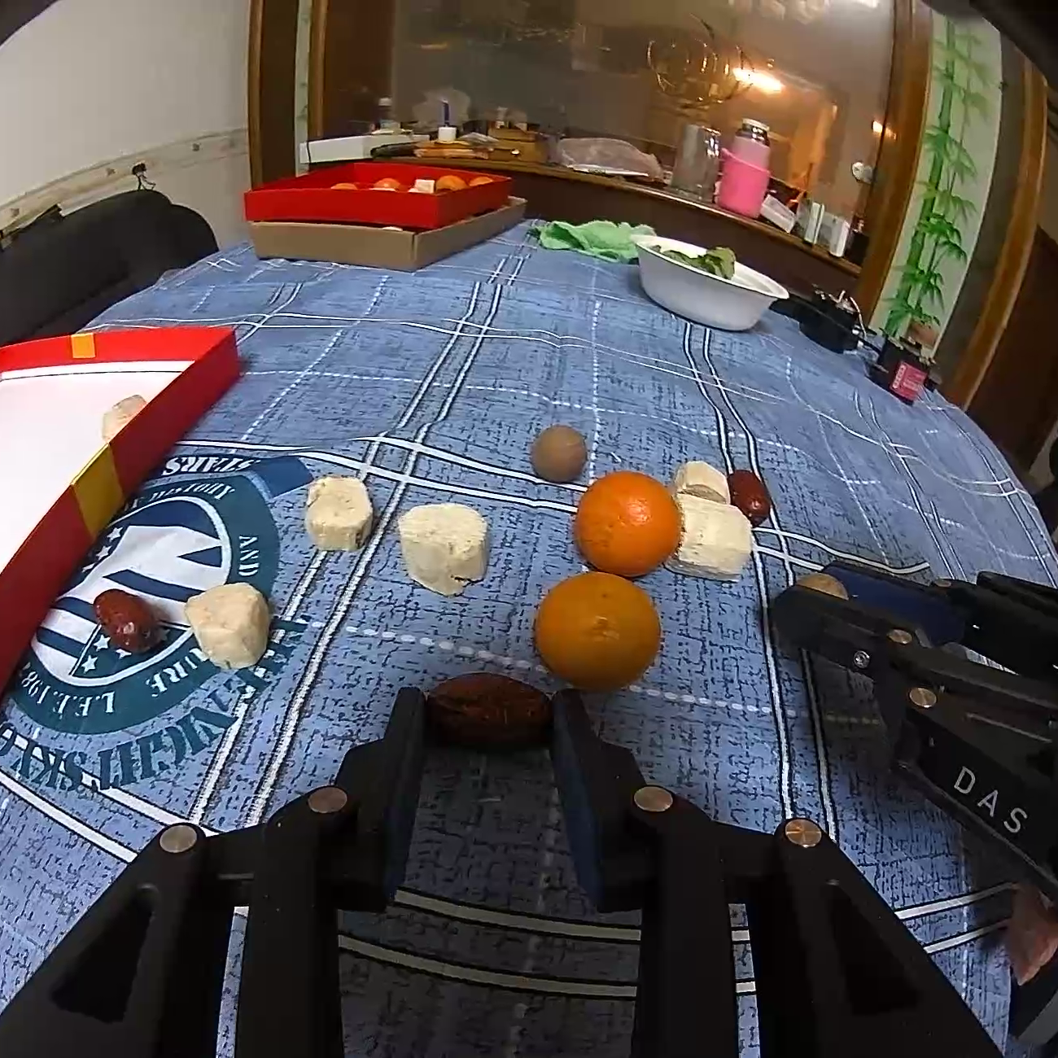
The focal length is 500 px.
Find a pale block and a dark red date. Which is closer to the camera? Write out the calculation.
Pale block: pixel (124, 413), depth ≈ 17.3 cm
Dark red date: pixel (487, 710), depth ≈ 11.5 cm
Comparison: 11.5 < 17.3
Closer to the camera: dark red date
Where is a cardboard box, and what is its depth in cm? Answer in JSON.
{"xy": [386, 244], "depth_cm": 36.7}
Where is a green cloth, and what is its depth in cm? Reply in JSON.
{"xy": [589, 237], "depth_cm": 47.1}
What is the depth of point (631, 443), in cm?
21.6
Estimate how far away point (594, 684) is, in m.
0.12
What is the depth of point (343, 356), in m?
0.26
